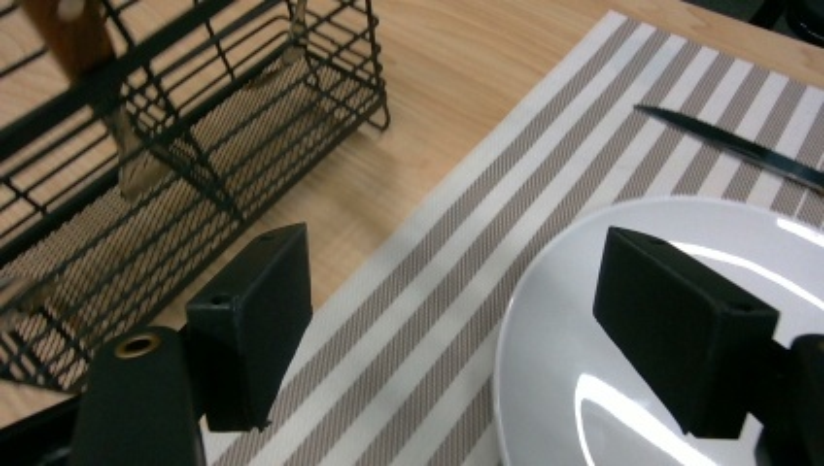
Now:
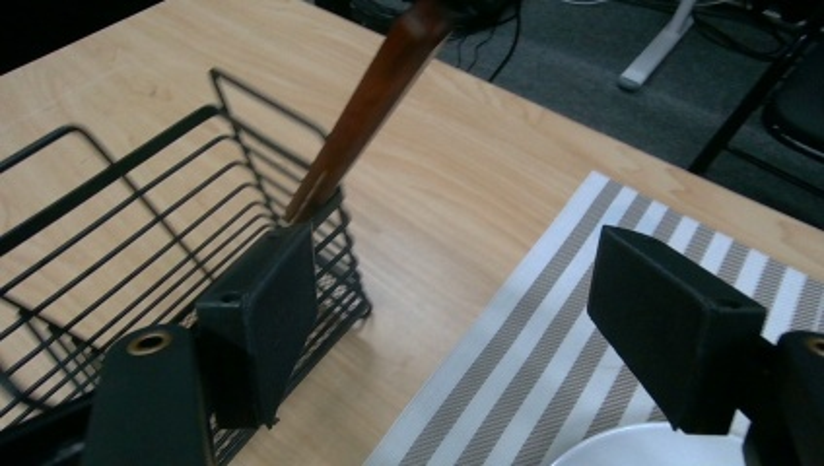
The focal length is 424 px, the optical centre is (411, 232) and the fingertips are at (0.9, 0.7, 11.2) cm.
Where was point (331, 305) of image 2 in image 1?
[342, 114]
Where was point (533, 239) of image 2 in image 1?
[548, 67]
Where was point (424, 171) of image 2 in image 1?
[439, 15]
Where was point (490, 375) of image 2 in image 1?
[504, 177]
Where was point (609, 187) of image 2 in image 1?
[626, 24]
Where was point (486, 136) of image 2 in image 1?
out of view
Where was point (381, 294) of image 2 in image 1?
[398, 112]
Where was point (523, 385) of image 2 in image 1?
[536, 187]
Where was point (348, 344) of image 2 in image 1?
[367, 152]
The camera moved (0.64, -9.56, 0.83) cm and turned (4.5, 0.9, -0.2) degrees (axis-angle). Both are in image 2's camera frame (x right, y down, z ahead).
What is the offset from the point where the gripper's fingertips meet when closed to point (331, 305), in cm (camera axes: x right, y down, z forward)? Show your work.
In image 1: (342, 114)
Lens distortion: small
Without the rotation = (342, 114) rotated by (-4.5, -0.9, 0.2) degrees = (337, 149)
Shift in y = 149 - 305 = -156 px
Pixels from centre = 149 - 232 = -83 px
Depth = (focal length × move down - pixels from centre × move ahead) / shift = (424 × (-9.56) - (-83) × 0.83) / (-156) = (-4053.44 - (-68.89)) / (-156) = -3984.55 / (-156) = 25.5 cm
Right of the camera = (x - centre x) × depth / focal length = (331 - 411) × 25.5 / 424 = -4.8 cm
Down from the camera = (y - centre y) × depth / focal length = (305 - 232) × 25.5 / 424 = 4.4 cm
From the fingertips = (right, down, depth) - fingertips = (-4.8, 4.4, 25.5) - (0.9, 0.7, 11.2) = (-5.7, 3.7, 14.3) cm
Would the fingertips close on that exact spot? no
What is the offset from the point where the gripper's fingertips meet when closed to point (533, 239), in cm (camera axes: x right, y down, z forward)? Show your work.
In image 1: (548, 67)
Lens distortion: small
Without the rotation = (548, 67) rotated by (-4.5, -0.9, 0.2) degrees = (538, 105)
Shift in y = 105 - 239 = -134 px
Pixels from centre = 105 - 232 = -127 px
Depth = (focal length × move down - pixels from centre × move ahead) / shift = (424 × (-9.56) - (-127) × 0.83) / (-134) = (-4053.44 - (-105.41)) / (-134) = -3948.03 / (-134) = 29.5 cm
Right of the camera = (x - centre x) × depth / focal length = (533 - 411) × 29.5 / 424 = 8.5 cm
Down from the camera = (y - centre y) × depth / focal length = (239 - 232) × 29.5 / 424 = 0.5 cm
From the fingertips = (right, down, depth) - fingertips = (8.5, 0.5, 29.5) - (0.9, 0.7, 11.2) = (7.6, -0.2, 18.3) cm
Would the fingertips close on that exact spot? no
